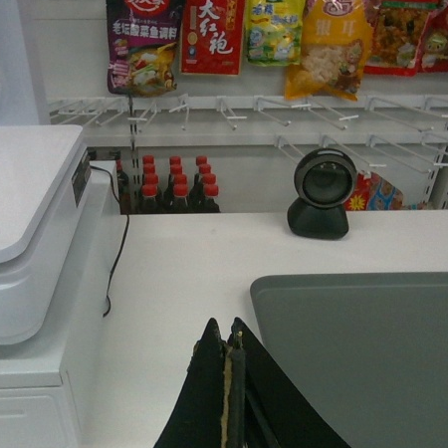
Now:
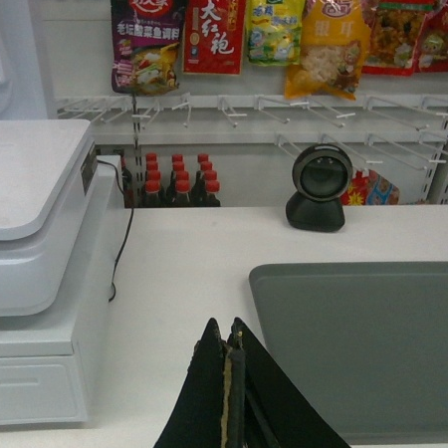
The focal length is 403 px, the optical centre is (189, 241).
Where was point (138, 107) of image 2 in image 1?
[135, 108]
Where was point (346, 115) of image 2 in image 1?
[349, 118]
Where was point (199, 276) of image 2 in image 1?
[198, 288]
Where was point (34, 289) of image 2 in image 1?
[18, 316]
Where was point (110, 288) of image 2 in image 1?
[104, 302]
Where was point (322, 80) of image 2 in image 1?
[323, 80]
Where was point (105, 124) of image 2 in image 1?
[100, 127]
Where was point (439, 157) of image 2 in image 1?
[442, 159]
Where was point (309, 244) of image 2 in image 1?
[311, 252]
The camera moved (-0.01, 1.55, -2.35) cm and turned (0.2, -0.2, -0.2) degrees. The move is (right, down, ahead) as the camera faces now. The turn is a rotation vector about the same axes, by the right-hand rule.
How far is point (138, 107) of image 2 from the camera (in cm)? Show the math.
In image 1: (135, 108)
Lens distortion: small
Corrected for the turn = (135, 108) rotated by (-0.2, 0.2, 0.2) degrees = (137, 109)
Parallax in y = 109 - 107 = 2 px, too small to triangulate
Estimated depth ≈ 103.4 cm
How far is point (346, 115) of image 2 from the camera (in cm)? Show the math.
In image 1: (349, 118)
Lens distortion: small
Corrected for the turn = (349, 118) rotated by (-0.2, 0.2, 0.2) degrees = (351, 120)
Parallax in x = 351 - 346 = 5 px, too small to triangulate
Estimated depth ≈ 107.7 cm
